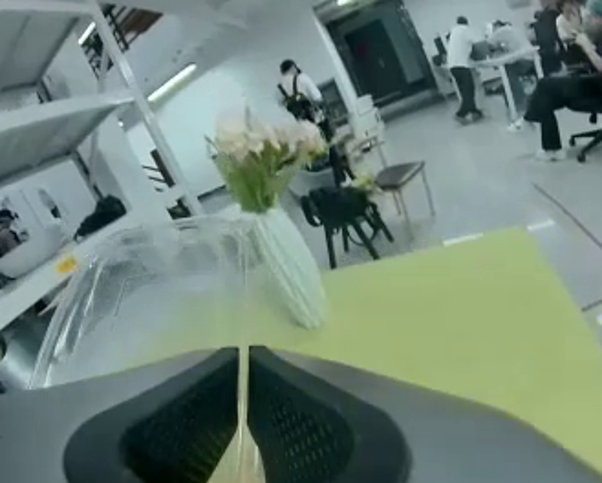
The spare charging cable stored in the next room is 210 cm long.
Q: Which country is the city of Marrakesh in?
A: Morocco
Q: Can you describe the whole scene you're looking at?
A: I'm looking across a tabletop, with my gripper at the bottom of the view and a bunch of flowers and some clear plastic nearby. Behind it is a bright indoor workspace with shelving on the left, seats in the middle and several people in the background. The view is tilted.
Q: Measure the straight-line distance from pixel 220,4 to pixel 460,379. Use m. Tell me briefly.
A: In the real scene, pixel 220,4 and pixel 460,379 are separated by 3.98 m, point to point.
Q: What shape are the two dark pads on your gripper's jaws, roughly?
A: Tapered, with rounded outer ends
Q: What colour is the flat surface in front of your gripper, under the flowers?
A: Pale yellow-green
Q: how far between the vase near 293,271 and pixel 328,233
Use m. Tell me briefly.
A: The real-world distance between the vase near 293,271 and pixel 328,233 is approximately 1.17 m.
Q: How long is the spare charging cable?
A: The spare charging cable is 210 cm long.
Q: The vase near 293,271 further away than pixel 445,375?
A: yes
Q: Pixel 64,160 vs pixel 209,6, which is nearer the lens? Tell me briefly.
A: Of pixel 64,160 and pixel 209,6, the lower depth value goes to pixel 64,160.
